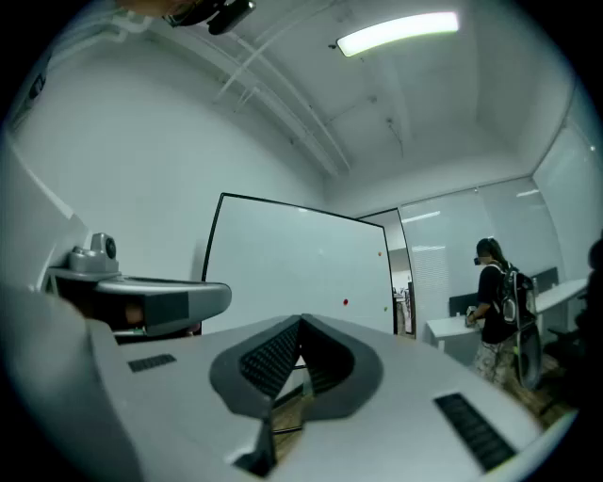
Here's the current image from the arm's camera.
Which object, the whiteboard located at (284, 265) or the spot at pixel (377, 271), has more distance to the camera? spot at pixel (377, 271)
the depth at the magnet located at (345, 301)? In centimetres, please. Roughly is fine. 77
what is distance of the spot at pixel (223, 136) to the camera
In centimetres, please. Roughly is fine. 110
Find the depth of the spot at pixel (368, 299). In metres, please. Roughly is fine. 0.83
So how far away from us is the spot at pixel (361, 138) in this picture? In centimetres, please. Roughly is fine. 207
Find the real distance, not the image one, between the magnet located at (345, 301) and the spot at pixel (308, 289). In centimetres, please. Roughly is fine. 24
